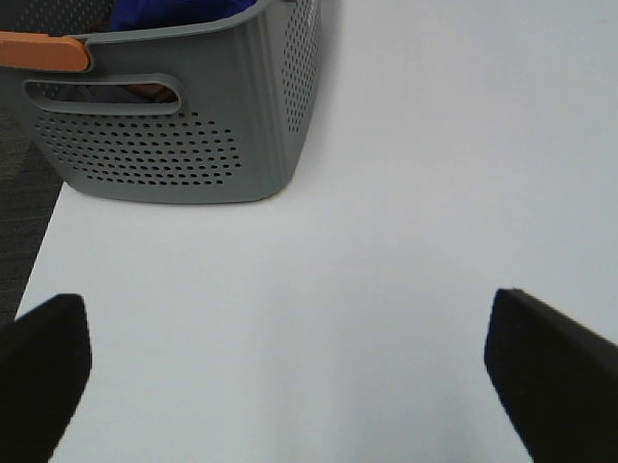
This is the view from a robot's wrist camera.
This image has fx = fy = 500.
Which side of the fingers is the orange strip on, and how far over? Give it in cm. left 17.0
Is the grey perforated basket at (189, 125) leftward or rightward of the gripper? left
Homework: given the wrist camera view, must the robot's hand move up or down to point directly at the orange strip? up
